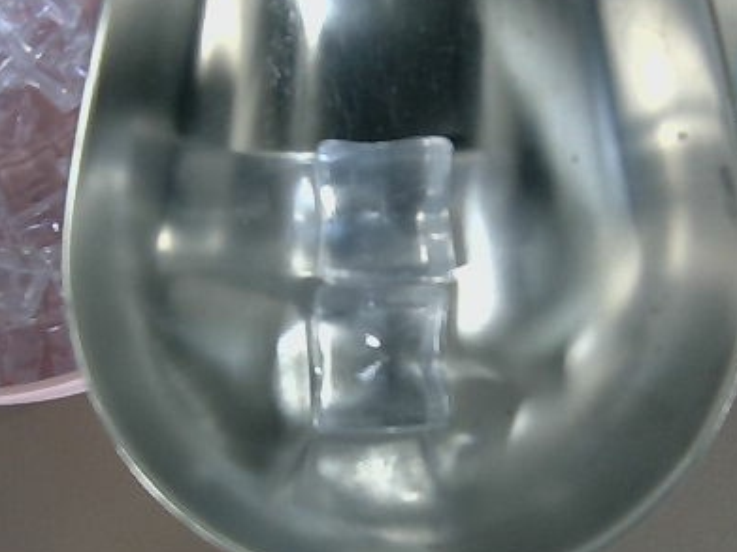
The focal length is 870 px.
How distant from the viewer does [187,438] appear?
0.129 metres

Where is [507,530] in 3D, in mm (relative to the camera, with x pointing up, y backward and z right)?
(-37, -125, 20)

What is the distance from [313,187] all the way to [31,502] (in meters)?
0.221

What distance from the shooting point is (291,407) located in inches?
5.30

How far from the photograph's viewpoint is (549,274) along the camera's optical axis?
5.68 inches

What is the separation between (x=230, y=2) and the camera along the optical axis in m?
0.142

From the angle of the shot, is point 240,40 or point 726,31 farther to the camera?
point 726,31

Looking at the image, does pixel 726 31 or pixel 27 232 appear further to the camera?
pixel 726 31

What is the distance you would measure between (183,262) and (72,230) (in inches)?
0.70

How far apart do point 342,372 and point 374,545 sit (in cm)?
2.8

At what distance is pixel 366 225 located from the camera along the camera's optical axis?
0.141 meters

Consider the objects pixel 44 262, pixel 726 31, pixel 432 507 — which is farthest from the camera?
pixel 726 31

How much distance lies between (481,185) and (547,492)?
5.0 cm

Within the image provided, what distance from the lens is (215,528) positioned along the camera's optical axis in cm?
12.0

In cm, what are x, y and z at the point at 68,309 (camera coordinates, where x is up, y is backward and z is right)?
(-0.5, -12.8, -4.5)

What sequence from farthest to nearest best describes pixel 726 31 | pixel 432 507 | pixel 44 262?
pixel 726 31 → pixel 44 262 → pixel 432 507

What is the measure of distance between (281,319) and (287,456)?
0.071 feet

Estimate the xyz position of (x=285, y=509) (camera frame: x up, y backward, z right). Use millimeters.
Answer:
(-34, -126, -12)

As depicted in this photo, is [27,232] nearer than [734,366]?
No

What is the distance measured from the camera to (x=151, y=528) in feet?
1.007

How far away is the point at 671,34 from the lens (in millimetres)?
146

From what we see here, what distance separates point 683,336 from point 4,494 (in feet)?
0.842

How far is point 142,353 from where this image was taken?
13.2cm
